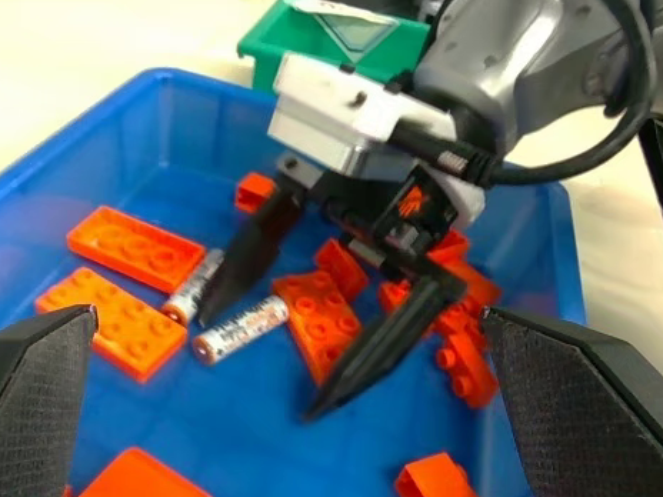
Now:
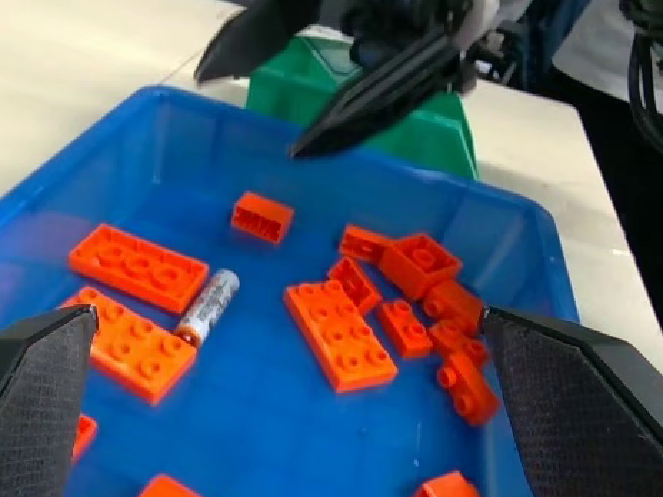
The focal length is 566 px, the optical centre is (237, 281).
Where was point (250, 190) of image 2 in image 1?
[254, 171]
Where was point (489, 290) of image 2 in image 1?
[498, 267]
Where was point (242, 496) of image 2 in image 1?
[222, 472]
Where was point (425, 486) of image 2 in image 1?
[407, 468]
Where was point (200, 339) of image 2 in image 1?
[186, 316]
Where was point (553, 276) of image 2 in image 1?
[559, 254]
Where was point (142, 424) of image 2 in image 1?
[128, 401]
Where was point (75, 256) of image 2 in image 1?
[73, 237]
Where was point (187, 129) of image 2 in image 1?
[191, 111]
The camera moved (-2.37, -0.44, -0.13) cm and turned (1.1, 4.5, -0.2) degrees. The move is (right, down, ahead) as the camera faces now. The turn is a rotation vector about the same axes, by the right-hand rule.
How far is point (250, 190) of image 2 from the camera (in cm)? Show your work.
In image 1: (254, 171)
Lens distortion: small
Without the rotation = (254, 171) rotated by (-1.1, -4.5, 0.2) degrees = (210, 182)
Shift in x = 210 - 250 = -40 px
Pixels from centre = 210 - 237 = -27 px
Depth = (focal length × move right - pixels from centre × move ahead) / shift = (566 × (-2.37) - (-27) × (-0.13)) / (-40) = (-1341.42 - 3.51) / (-40) = -1344.93 / (-40) = 33.6 cm
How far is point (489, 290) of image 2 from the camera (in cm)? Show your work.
In image 1: (498, 267)
Lens distortion: small
Without the rotation = (498, 267) rotated by (-1.1, -4.5, 0.2) degrees = (446, 279)
Shift in x = 446 - 489 = -43 px
Pixels from centre = 446 - 237 = 209 px
Depth = (focal length × move right - pixels from centre × move ahead) / shift = (566 × (-2.37) - 209 × (-0.13)) / (-43) = (-1341.42 - (-27.17)) / (-43) = -1314.25 / (-43) = 30.6 cm
